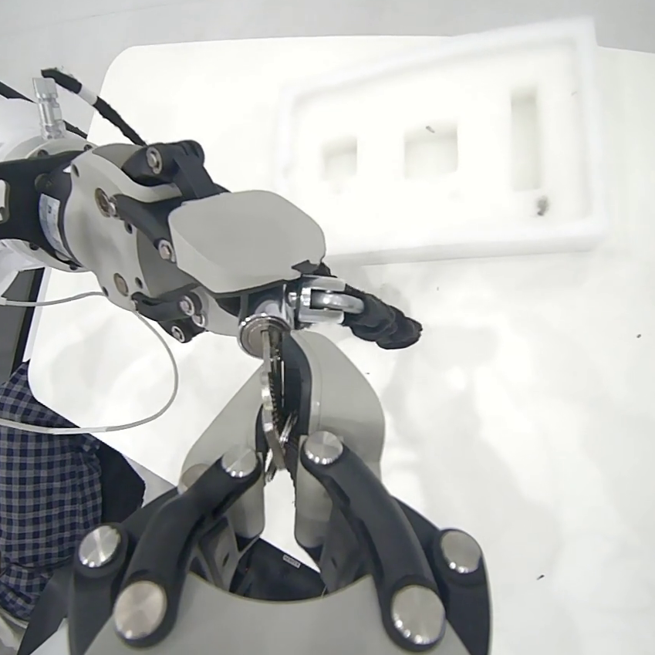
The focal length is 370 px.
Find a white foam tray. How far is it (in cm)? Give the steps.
Position in the image: (445, 142)
Edges: (276, 156), (601, 133)
Size in pixels = √((601 − 276)² + (156 − 133)²) = 326 px
Real size ≈ 30.9 cm
Distance from the camera = focal length × real size / size in pixels = 370 × 30.9 / 326 = 35.1 cm
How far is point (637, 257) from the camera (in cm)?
30.5
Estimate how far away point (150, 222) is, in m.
0.135
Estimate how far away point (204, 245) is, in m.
0.117
